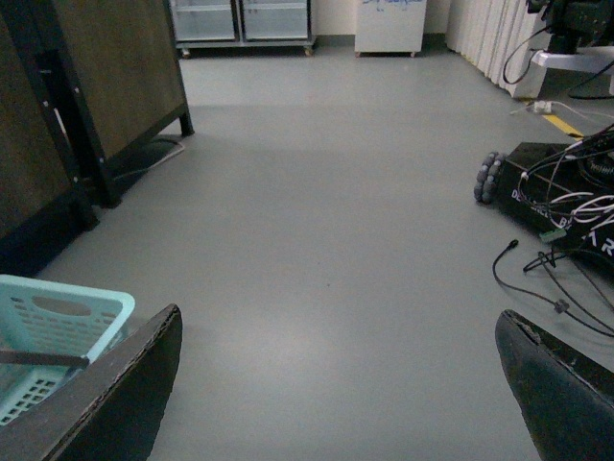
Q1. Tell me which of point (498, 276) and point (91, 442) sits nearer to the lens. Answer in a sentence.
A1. For point (498, 276) versus point (91, 442), closer to the camera is point (91, 442).

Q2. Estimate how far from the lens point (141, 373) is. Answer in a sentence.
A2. The estimated depth of point (141, 373) from the camera is 3.1 in.

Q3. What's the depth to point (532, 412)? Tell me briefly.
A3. Point (532, 412) sits 3.4 in from the camera.

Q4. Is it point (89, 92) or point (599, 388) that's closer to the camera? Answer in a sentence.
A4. When point (89, 92) and point (599, 388) are compared by distance to the camera, the closer is point (599, 388).

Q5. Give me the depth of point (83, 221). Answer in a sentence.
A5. From the viewpoint of this photo, point (83, 221) is 43.3 in away.

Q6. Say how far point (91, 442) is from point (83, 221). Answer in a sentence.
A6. Point (83, 221) lies at a distance from point (91, 442) of about 47.4 in.

